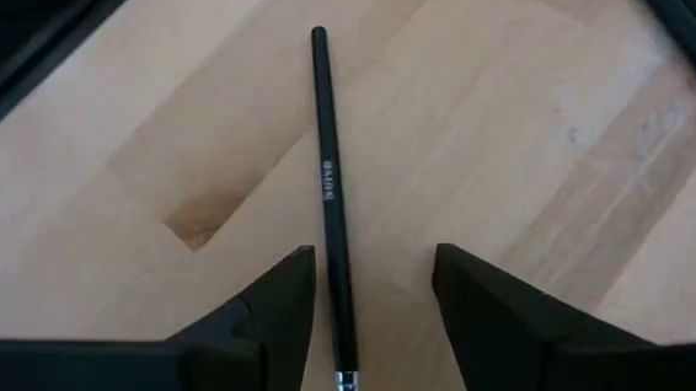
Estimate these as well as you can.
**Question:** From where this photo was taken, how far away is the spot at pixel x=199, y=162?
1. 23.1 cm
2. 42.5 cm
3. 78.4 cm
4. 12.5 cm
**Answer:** 4

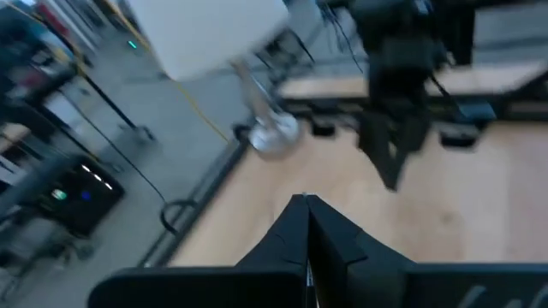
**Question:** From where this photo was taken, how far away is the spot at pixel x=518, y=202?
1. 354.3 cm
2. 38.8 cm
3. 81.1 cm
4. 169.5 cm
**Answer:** 2

